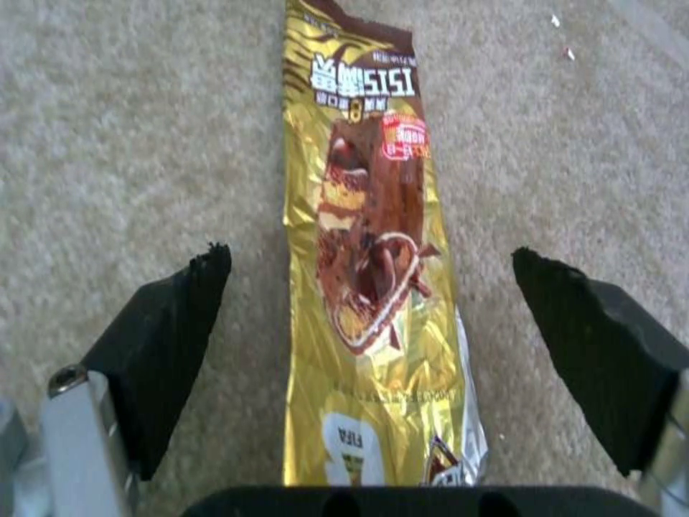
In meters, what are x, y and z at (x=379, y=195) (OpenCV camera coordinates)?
(0.014, -0.020, 0.146)

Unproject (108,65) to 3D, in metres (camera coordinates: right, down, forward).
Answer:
(-0.111, -0.068, 0.162)

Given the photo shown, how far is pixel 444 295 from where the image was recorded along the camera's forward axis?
13.0 cm

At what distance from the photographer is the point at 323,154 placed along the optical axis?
0.151m

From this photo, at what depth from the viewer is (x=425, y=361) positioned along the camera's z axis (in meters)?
0.118

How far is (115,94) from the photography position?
6.09 inches

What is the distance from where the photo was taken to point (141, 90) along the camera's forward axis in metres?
0.159

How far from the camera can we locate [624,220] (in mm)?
193

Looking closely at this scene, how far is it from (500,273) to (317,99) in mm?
104

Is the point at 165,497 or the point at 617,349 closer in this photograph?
the point at 617,349

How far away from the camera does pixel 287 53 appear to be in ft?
0.562

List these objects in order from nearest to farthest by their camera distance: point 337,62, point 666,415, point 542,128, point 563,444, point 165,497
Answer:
point 666,415 → point 165,497 → point 563,444 → point 337,62 → point 542,128

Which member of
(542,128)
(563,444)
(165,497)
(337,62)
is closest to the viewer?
(165,497)

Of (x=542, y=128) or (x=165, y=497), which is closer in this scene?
(x=165, y=497)

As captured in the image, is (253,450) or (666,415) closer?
(666,415)

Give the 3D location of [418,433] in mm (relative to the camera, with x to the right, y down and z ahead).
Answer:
(23, 41, 108)

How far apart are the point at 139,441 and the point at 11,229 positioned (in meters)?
0.095

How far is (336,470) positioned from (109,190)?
4.57 inches

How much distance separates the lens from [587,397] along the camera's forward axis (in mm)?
93

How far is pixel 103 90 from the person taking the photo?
0.155m

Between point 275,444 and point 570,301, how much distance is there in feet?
0.311

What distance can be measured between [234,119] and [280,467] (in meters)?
0.116

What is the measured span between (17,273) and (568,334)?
17.5cm
